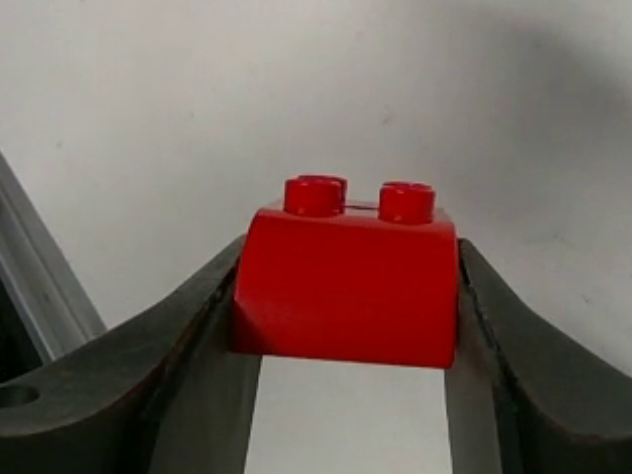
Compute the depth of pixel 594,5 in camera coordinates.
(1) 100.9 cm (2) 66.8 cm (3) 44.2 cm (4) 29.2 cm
4
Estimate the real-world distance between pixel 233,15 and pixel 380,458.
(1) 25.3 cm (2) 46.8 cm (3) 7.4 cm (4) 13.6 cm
1
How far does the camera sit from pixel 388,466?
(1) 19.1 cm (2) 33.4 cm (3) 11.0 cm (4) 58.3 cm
2
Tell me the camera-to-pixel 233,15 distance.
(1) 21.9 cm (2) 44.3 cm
2
